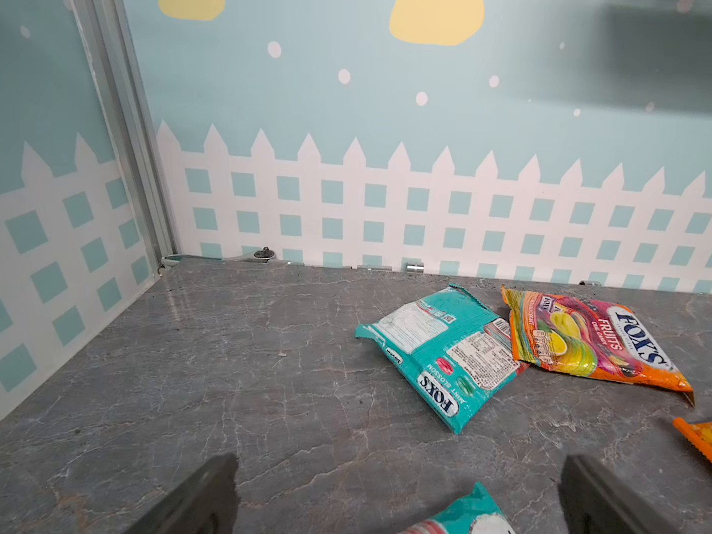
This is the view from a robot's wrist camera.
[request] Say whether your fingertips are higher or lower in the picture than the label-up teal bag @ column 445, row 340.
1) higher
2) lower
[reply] 2
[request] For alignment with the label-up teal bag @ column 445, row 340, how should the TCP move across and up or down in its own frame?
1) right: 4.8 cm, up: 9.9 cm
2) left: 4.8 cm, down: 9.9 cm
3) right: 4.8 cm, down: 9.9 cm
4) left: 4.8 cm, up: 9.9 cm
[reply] 3
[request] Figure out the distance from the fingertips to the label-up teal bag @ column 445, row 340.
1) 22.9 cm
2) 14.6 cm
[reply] 1
